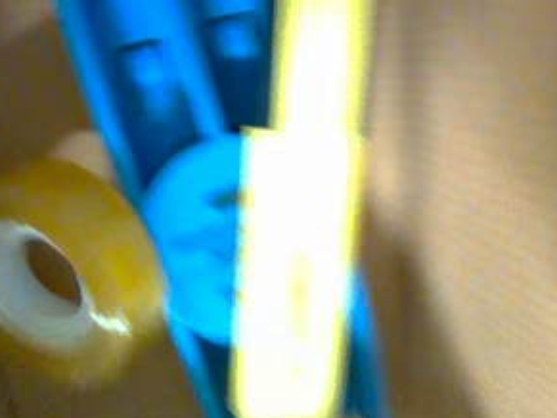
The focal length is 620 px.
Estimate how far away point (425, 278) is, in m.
0.188
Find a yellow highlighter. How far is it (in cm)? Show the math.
Pixel: (303, 158)
Edge pixels: (244, 198), (358, 205)
Apparent size = √((358 - 244)² + (205 - 198)²) = 114 px
True size ≈ 2.8 cm
Distance = focal length · true size / apparent size = 620 · 2.8 / 114 = 15.2 cm
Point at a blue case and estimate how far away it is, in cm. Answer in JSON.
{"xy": [167, 2], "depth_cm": 14.9}
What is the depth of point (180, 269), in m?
0.161
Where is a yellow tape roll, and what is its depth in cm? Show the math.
Pixel: (48, 255)
Edge pixels: (8, 175), (104, 380)
Apparent size = √((104 - 8)² + (380 - 175)²) = 226 px
True size ≈ 5.8 cm
Distance = focal length · true size / apparent size = 620 · 5.8 / 226 = 15.9 cm
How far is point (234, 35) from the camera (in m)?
0.153
